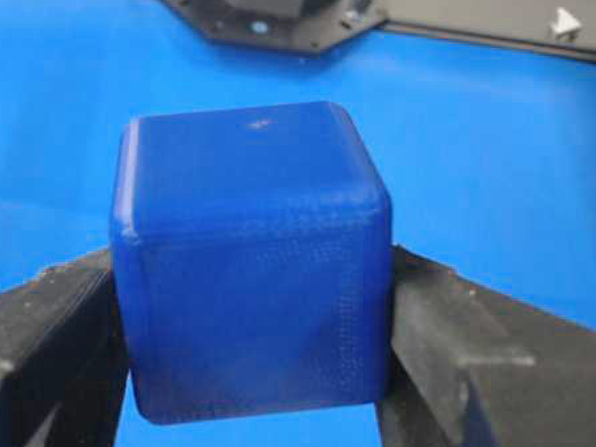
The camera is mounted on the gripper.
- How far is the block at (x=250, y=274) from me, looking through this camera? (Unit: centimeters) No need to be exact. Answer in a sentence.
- In camera coordinates, the block at (x=250, y=274) has a depth of 12 cm.
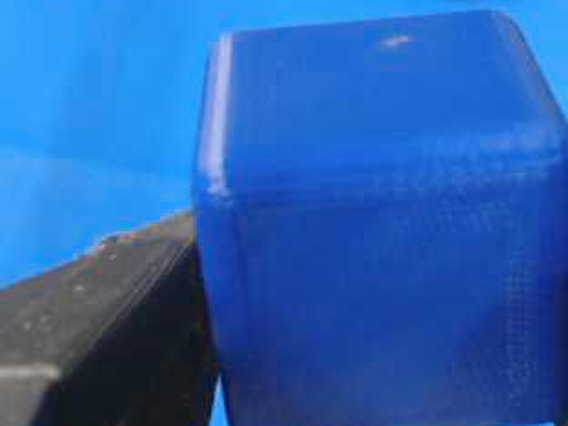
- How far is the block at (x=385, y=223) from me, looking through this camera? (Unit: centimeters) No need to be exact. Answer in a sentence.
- In camera coordinates, the block at (x=385, y=223) has a depth of 11 cm.
